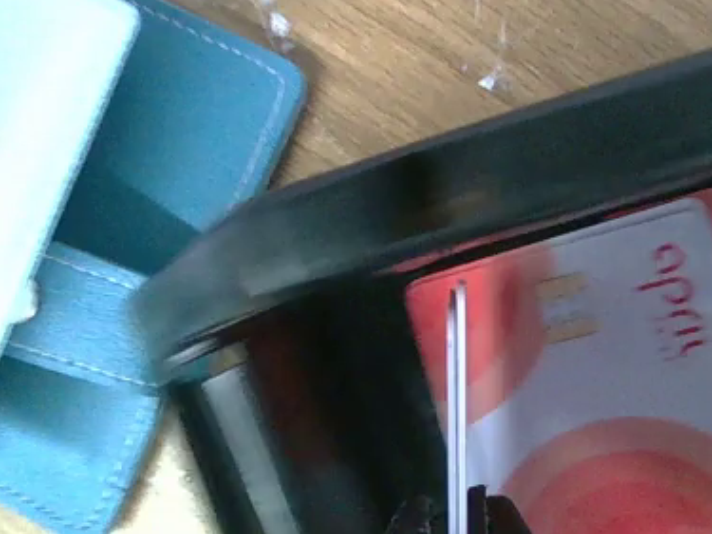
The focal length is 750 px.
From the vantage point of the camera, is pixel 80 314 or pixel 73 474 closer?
pixel 80 314

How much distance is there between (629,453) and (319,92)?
3.41 inches

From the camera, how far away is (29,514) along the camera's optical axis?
0.511 feet

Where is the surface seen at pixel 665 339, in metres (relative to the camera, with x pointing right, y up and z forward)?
(0.047, -0.011, 0.109)

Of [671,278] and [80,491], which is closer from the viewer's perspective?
[671,278]

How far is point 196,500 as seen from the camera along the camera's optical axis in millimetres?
156

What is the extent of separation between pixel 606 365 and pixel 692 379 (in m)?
0.014

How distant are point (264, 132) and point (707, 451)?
0.095 meters

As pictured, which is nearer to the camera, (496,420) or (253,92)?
(496,420)

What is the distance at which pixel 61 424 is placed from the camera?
0.155 meters

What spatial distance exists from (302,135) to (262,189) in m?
0.013

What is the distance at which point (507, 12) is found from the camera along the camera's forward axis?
137 millimetres

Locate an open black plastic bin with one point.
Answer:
[604,147]

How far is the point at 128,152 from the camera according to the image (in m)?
0.147

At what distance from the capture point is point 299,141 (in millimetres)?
147

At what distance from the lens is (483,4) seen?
138 mm

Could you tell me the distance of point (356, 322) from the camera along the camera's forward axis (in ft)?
0.427

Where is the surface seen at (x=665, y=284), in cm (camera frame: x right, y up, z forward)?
(4.7, -0.3, 10.8)
